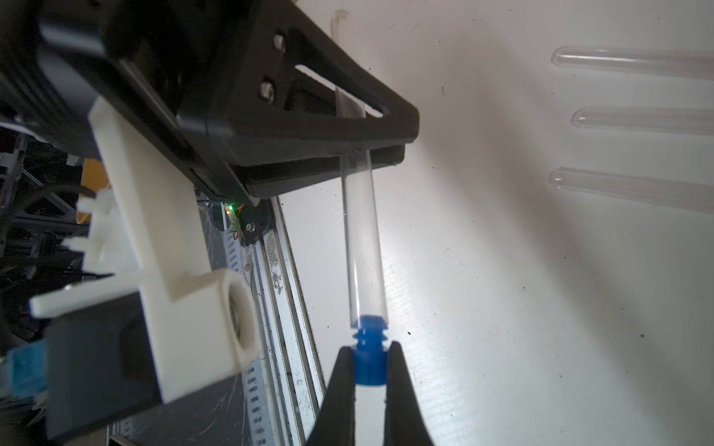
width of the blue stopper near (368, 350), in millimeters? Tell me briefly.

In reality, the blue stopper near (368, 350) is 12 mm wide.

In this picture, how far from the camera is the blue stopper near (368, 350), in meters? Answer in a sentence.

The blue stopper near (368, 350) appears at a camera distance of 0.088 m.

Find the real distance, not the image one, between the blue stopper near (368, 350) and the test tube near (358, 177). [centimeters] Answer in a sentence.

Taking depth into account, the blue stopper near (368, 350) and the test tube near (358, 177) are 6.4 cm apart.

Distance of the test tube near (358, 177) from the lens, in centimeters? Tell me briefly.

The test tube near (358, 177) sits 10.9 cm from the camera.

